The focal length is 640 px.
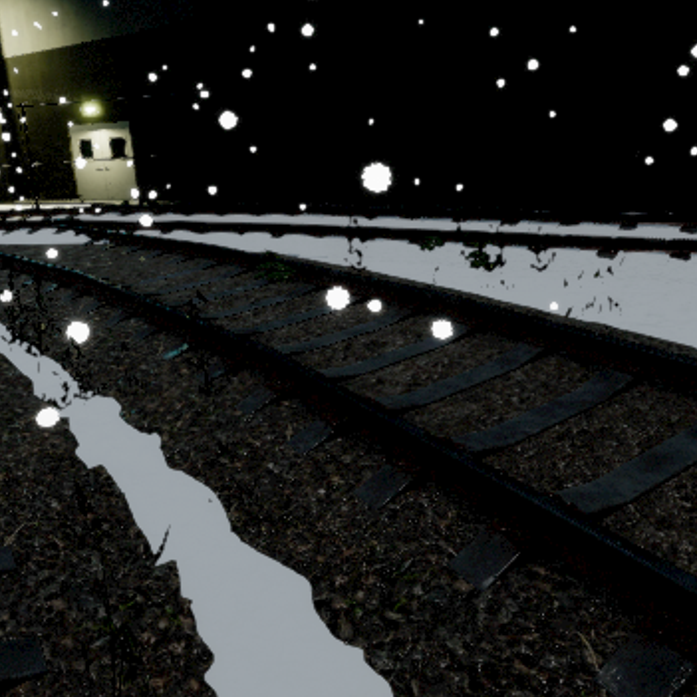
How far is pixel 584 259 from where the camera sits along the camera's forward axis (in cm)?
858

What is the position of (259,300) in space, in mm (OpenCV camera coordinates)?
(-1065, -583, 7450)

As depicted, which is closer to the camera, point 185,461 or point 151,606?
point 151,606

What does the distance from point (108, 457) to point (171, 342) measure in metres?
1.93

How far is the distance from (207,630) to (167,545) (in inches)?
26.6

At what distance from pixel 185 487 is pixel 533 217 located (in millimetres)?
8877

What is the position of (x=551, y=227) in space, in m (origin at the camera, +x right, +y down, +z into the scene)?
(3.38, -2.08, 10.74)

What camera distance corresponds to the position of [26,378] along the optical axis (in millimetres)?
5805

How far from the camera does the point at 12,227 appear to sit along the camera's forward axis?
1317cm

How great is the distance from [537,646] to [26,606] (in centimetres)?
218

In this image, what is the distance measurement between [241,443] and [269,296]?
348 cm

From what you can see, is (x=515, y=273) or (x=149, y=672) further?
(x=515, y=273)

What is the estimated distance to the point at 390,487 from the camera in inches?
144

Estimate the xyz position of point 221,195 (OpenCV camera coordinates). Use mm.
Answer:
(-3481, -4181, 16711)

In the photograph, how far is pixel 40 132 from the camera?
66.8 feet

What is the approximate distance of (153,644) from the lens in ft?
9.38

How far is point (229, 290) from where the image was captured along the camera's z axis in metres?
7.92

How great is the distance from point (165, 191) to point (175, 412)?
15043 mm

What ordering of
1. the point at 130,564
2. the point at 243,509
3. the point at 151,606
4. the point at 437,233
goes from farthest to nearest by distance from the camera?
the point at 437,233 → the point at 243,509 → the point at 130,564 → the point at 151,606

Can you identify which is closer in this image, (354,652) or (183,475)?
(354,652)

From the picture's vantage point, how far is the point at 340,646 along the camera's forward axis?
9.40ft

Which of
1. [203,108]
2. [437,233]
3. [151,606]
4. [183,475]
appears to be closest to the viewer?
[151,606]

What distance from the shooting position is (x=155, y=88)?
1725 cm
